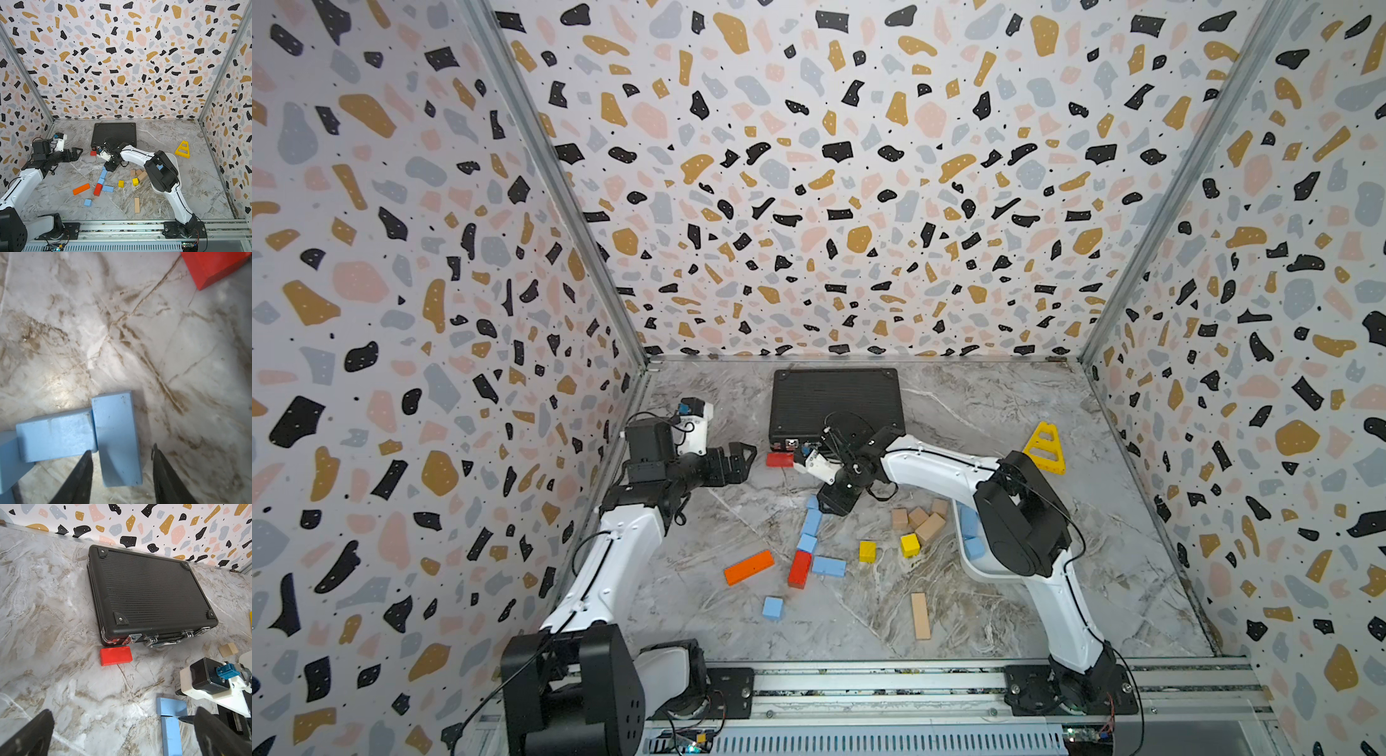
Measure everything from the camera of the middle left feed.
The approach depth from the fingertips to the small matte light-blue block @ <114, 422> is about 1.2 centimeters.
